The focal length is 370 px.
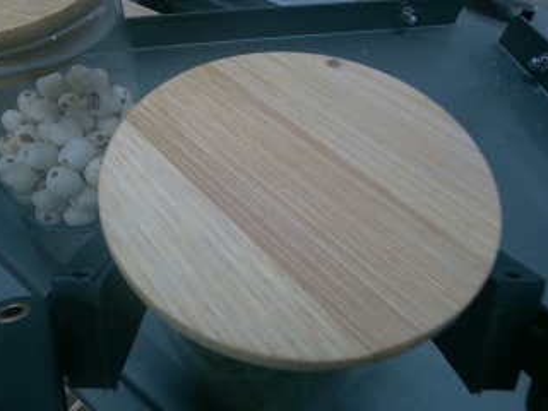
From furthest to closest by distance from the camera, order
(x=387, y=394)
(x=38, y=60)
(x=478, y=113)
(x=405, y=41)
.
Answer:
1. (x=405, y=41)
2. (x=478, y=113)
3. (x=387, y=394)
4. (x=38, y=60)

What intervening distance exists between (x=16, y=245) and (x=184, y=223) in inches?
4.20

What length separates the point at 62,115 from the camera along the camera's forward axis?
0.311ft

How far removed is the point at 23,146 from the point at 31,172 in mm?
10

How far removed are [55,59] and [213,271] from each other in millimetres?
70

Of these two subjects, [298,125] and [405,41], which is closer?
[298,125]

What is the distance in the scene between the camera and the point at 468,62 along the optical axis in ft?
0.685

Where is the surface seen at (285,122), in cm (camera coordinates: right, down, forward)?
(0.2, -1.4, 6.3)

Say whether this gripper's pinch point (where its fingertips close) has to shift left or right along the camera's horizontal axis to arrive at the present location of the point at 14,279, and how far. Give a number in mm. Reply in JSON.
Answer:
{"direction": "left", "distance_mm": 75}

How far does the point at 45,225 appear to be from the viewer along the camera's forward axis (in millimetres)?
126

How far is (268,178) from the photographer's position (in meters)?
0.056

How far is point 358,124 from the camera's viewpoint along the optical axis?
0.210 ft

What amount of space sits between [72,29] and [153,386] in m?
0.093

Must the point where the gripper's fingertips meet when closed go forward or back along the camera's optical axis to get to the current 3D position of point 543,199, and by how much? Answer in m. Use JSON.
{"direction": "forward", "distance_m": 0.045}

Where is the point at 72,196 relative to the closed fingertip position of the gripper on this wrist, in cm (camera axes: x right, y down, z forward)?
(-6.4, -1.0, 0.2)

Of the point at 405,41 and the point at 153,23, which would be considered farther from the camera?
the point at 405,41

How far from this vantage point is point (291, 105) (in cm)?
6.6

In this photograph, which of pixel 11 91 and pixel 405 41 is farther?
pixel 405 41

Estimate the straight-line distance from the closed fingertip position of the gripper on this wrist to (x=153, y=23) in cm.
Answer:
14.1

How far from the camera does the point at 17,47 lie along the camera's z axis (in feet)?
0.246

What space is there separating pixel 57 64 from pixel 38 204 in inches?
2.10

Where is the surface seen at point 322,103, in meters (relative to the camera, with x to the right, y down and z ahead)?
(0.008, -0.018, 0.066)

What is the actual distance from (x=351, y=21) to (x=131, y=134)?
7.40 inches

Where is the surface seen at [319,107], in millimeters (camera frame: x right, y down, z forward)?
(8, -17, 66)

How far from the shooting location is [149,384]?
0.326ft

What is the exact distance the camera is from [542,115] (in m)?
0.190

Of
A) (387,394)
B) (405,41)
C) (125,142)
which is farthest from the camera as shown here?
(405,41)
